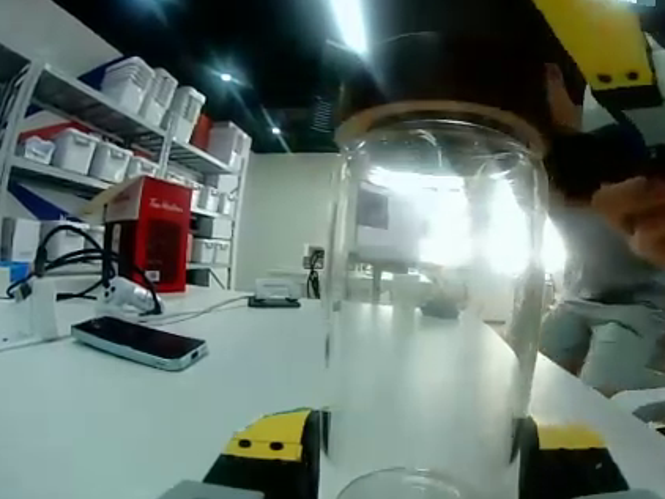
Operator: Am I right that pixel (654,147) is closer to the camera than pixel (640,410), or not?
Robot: Yes
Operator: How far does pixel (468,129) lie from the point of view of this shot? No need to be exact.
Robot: 8 centimeters
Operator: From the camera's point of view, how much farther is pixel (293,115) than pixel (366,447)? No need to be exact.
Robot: 386 centimeters
